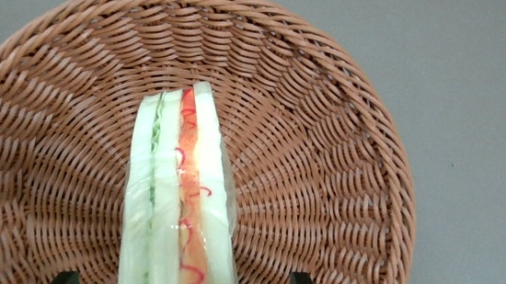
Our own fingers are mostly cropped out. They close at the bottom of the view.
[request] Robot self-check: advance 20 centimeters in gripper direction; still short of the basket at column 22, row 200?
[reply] no
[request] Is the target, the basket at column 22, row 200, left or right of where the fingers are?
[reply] Left, as far as I can tell.
